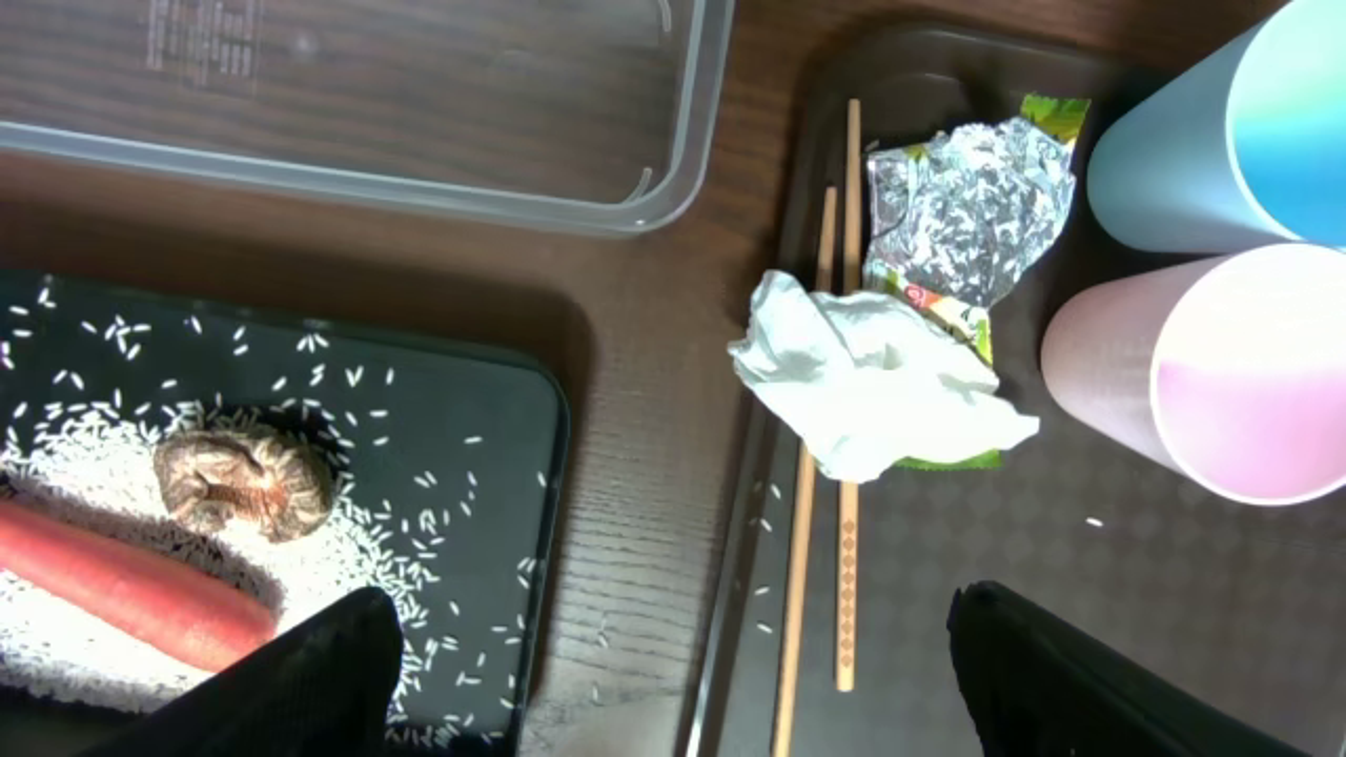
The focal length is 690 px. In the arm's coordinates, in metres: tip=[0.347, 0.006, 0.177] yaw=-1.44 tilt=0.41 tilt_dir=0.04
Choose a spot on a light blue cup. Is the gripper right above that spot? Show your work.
Light blue cup: at (1216, 167)
Where the gripper would land: (657, 441)
Error right in the picture ≈ 0.161 m
Error up in the picture ≈ 0.092 m
Picture right, in the arm's axes = (cos(yaw), sin(yaw)) = (cos(-1.44), sin(-1.44)) = (0.130, -0.991)
Picture up, in the arm's axes = (-sin(yaw), cos(yaw)) = (0.991, 0.130)
Move = error right × picture right + error up × picture up = 0.161 × (0.130, -0.991) + 0.092 × (0.991, 0.130) = (0.112, -0.148) m
Target = tip + move = (0.347, 0.006) + (0.112, -0.148) = (0.459, -0.142) m
Length of the move = √(0.112² + (-0.148)²) = 0.186 m
Lined up (within 0.02 m)? 0.186 ≥ 0.02, so no
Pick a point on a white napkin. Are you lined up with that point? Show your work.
White napkin: at (880, 390)
Where the gripper would land: (657, 441)
Error right in the picture ≈ 0.080 m
Error up in the picture ≈ 0.024 m
Picture right, in the arm's axes = (cos(yaw), sin(yaw)) = (cos(-1.44), sin(-1.44)) = (0.130, -0.991)
Picture up, in the arm's axes = (-sin(yaw), cos(yaw)) = (0.991, 0.130)
Move = error right × picture right + error up × picture up = 0.080 × (0.130, -0.991) + 0.024 × (0.991, 0.130) = (0.034, -0.076) m
Target = tip + move = (0.347, 0.006) + (0.034, -0.076) = (0.381, -0.070) m
Length of the move = √(0.034² + (-0.076)²) = 0.083 m
Lined up (within 0.02 m)? 0.083 ≥ 0.02, so no
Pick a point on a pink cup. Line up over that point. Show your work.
Pink cup: at (1193, 354)
Where the gripper would land: (657, 441)
Error right in the picture ≈ 0.189 m
Error up in the picture ≈ 0.038 m
Picture right, in the arm's axes = (cos(yaw), sin(yaw)) = (cos(-1.44), sin(-1.44)) = (0.130, -0.991)
Picture up, in the arm's axes = (-sin(yaw), cos(yaw)) = (0.991, 0.130)
Move = error right × picture right + error up × picture up = 0.189 × (0.130, -0.991) + 0.038 × (0.991, 0.130) = (0.062, -0.182) m
Target = tip + move = (0.347, 0.006) + (0.062, -0.182) = (0.409, -0.176) m
Length of the move = √(0.062² + (-0.182)²) = 0.192 m
Lined up before moving (within 0.02 m)? 0.192 ≥ 0.02, so no
